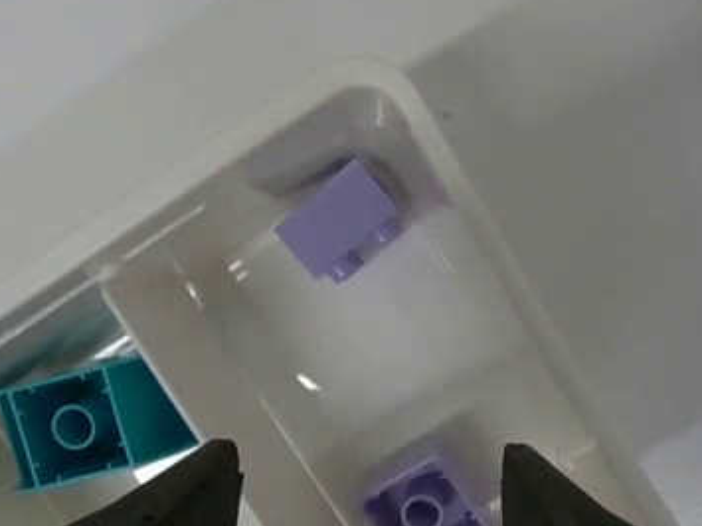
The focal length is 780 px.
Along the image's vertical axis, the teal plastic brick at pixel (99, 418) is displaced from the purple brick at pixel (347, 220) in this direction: down.
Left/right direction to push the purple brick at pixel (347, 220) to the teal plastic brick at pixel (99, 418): left.
